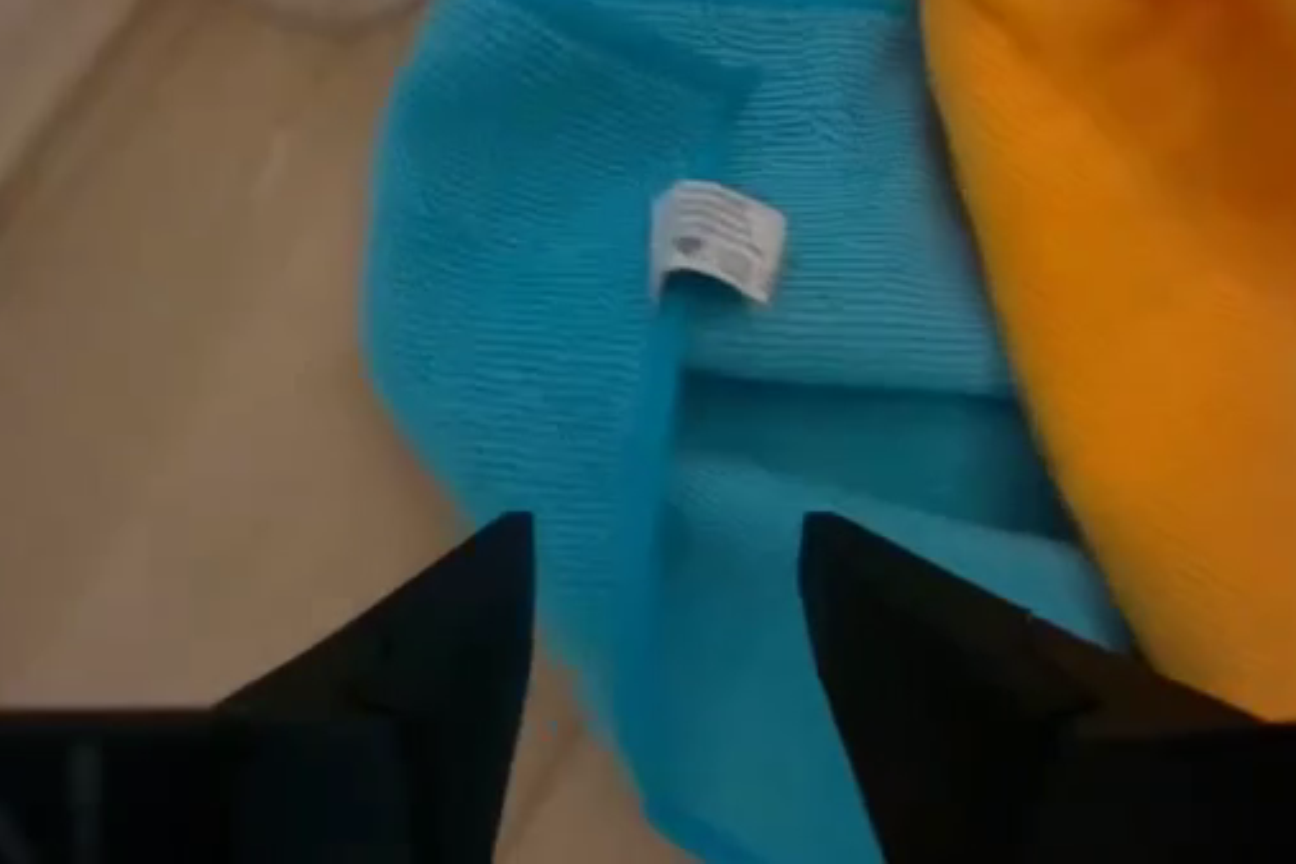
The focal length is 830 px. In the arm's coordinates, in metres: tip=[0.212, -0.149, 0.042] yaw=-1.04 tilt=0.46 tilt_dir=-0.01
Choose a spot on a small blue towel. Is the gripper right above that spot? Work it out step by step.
Small blue towel: pixel (624, 351)
Spot straight below the gripper: (629, 536)
Offset right in the image ≈ -0.001 m
Offset up in the image ≈ 0.031 m
Image right, in the arm's axes = (cos(yaw), sin(yaw)) = (cos(-1.04), sin(-1.04)) = (0.506, -0.862)
Image up, in the arm's axes = (-sin(yaw), cos(yaw)) = (0.862, 0.506)
Move = offset right × image right + offset up × image up = -0.001 × (0.506, -0.862) + 0.031 × (0.862, 0.506) = (0.026, 0.017) m
Goal = tip + move = (0.212, -0.149) + (0.026, 0.017) = (0.238, -0.132) m
Length of the move = √(0.026² + 0.017²) = 0.031 m
Lined up (within 0.02 m)? 0.031 ≥ 0.02, so no
